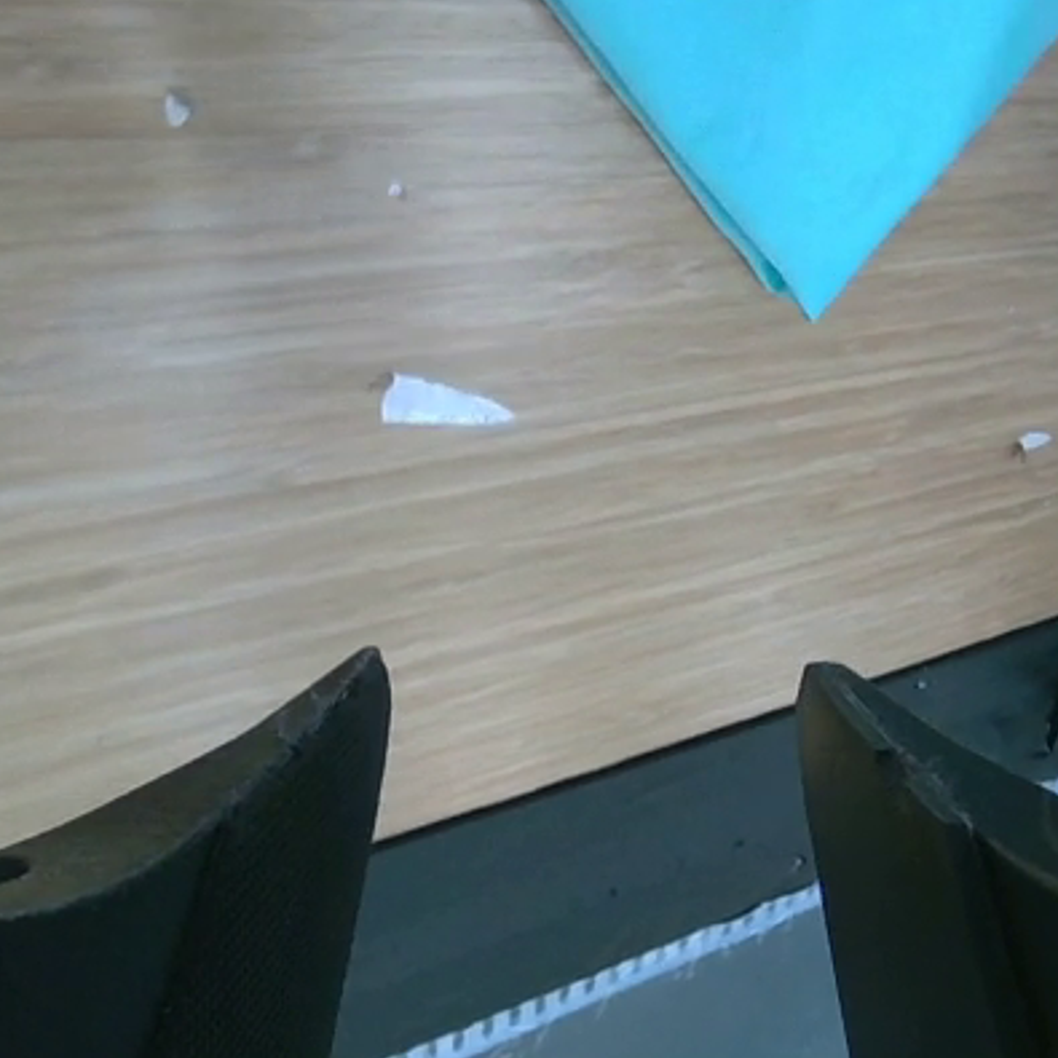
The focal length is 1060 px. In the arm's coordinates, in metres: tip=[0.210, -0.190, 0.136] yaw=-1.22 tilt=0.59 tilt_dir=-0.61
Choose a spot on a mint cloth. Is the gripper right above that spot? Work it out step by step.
Mint cloth: pixel (810, 49)
Where the gripper would land: (343, 376)
Offset right in the image ≈ 0.111 m
Offset up in the image ≈ 0.065 m
Image right, in the arm's axes = (cos(yaw), sin(yaw)) = (cos(-1.22), sin(-1.22)) = (0.344, -0.939)
Image up, in the arm's axes = (-sin(yaw), cos(yaw)) = (0.939, 0.344)
Move = offset right × image right + offset up × image up = 0.111 × (0.344, -0.939) + 0.065 × (0.939, 0.344) = (0.099, -0.082) m
Goal = tip + move = (0.210, -0.190) + (0.099, -0.082) = (0.309, -0.272) m
Length of the move = √(0.099² + (-0.082)²) = 0.129 m
Lined up (within 0.02 m)? 0.129 ≥ 0.02, so no
